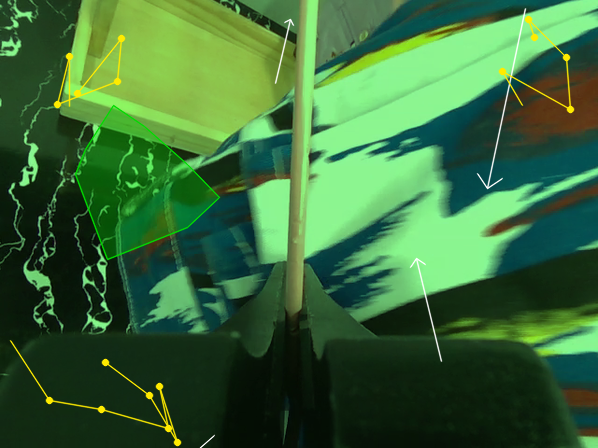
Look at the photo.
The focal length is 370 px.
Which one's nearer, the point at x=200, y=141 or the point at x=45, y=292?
the point at x=45, y=292
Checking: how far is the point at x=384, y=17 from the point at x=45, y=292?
Roughly 51.1 cm in a straight line.
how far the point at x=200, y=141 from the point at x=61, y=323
About 27.6 cm.
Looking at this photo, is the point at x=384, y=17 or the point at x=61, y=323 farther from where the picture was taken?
Looks like the point at x=384, y=17.
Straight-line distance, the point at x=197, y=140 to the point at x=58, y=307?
Just about 26.2 cm.
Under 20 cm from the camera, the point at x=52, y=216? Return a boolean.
false
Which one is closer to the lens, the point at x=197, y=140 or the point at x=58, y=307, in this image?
Closer: the point at x=58, y=307
